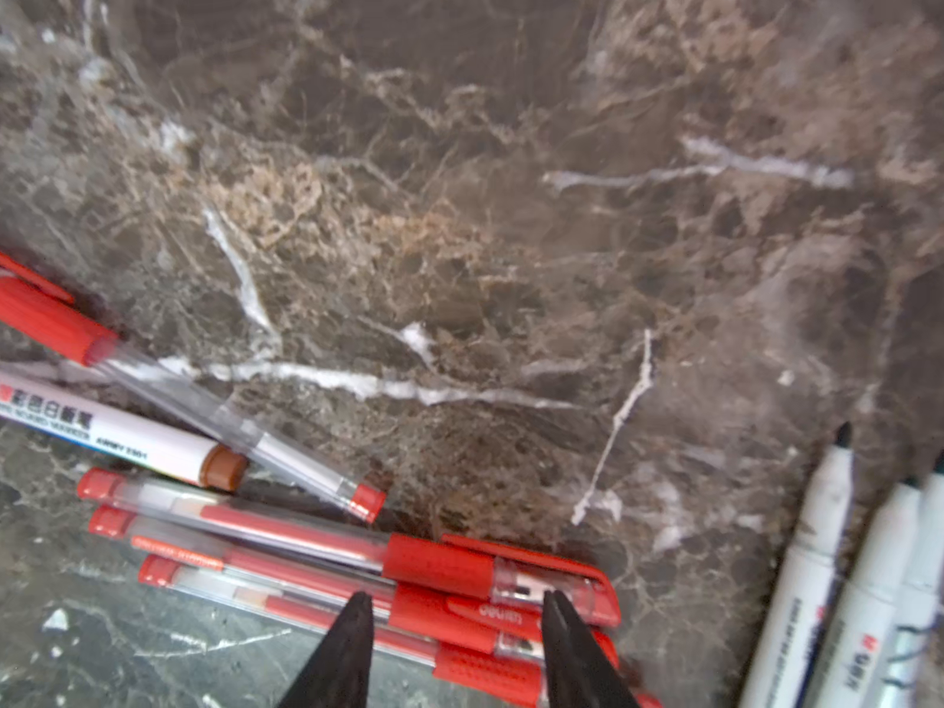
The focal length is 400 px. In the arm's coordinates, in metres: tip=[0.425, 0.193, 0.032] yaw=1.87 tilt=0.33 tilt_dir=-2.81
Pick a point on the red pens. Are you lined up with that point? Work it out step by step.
Red pens: at (443, 574)
Going straight down, the gripper lands at: (450, 545)
Gap right in the picture ≈ -0.002 m
Gap up in the picture ≈ -0.006 m
Picture right, in the arm's axes = (cos(yaw), sin(yaw)) = (cos(1.87), sin(1.87)) = (-0.295, 0.956)
Picture up, in the arm's axes = (-sin(yaw), cos(yaw)) = (-0.956, -0.295)
Move = gap right × picture right + gap up × picture up = -0.002 × (-0.295, 0.956) + (-0.006) × (-0.956, -0.295) = (0.006, 0.000) m
Target = tip + move = (0.425, 0.193) + (0.006, 0.000) = (0.431, 0.193) m
Length of the move = √(0.006² + 0.000²) = 0.006 m
Lined up (within 0.02 m)? 0.006 < 0.02, so yes
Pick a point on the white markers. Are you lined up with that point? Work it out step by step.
White markers: at (848, 601)
Going straight down, the gripper lands at: (450, 545)
Gap right in the picture ≈ 0.112 m
Gap up in the picture ≈ -0.017 m
Picture right, in the arm's axes = (cos(yaw), sin(yaw)) = (cos(1.87), sin(1.87)) = (-0.295, 0.956)
Picture up, in the arm's axes = (-sin(yaw), cos(yaw)) = (-0.956, -0.295)
Move = gap right × picture right + gap up × picture up = 0.112 × (-0.295, 0.956) + (-0.017) × (-0.956, -0.295) = (-0.017, 0.112) m
Target = tip + move = (0.425, 0.193) + (-0.017, 0.112) = (0.408, 0.305) m
Length of the move = √((-0.017)² + 0.112²) = 0.113 m
Lined up (within 0.02 m)? 0.113 ≥ 0.02, so no
